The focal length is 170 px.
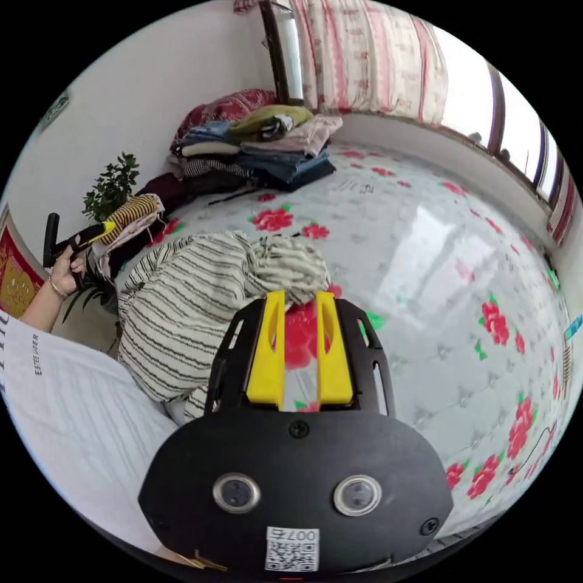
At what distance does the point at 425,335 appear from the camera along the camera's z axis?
0.344 m

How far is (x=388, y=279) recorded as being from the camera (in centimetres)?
45.0

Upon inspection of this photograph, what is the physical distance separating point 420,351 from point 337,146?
207.5 centimetres

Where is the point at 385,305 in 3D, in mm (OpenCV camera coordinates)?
(241, 21, 405)

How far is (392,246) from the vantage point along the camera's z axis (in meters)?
0.523

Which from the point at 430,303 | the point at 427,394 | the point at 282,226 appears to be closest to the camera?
the point at 427,394

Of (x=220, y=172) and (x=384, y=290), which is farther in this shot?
(x=220, y=172)

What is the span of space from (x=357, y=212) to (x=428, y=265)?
14.31 inches

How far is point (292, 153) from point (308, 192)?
0.215m

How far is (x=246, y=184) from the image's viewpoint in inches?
36.25

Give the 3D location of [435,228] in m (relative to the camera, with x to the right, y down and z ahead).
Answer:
(0.641, -0.305, 0.570)

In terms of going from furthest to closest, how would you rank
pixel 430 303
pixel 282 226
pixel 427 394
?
pixel 282 226 → pixel 430 303 → pixel 427 394

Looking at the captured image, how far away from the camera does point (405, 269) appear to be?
463 millimetres

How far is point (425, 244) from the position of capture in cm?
51.9

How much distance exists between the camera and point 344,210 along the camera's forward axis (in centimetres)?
66.4

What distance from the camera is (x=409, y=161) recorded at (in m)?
1.151

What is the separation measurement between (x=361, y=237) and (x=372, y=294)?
24.1cm

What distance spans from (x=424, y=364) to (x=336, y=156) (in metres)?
1.636

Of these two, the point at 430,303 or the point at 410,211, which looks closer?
the point at 430,303

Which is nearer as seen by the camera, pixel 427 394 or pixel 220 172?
pixel 427 394

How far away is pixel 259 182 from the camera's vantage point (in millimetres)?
870

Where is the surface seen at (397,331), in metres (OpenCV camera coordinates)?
(0.251, 0.084, 0.361)

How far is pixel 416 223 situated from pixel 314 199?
18.85 inches
